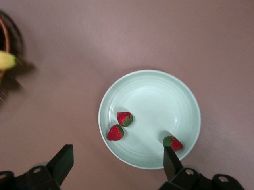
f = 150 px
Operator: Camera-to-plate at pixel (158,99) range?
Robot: 12.3 inches.
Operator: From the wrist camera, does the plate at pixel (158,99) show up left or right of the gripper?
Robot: Right.
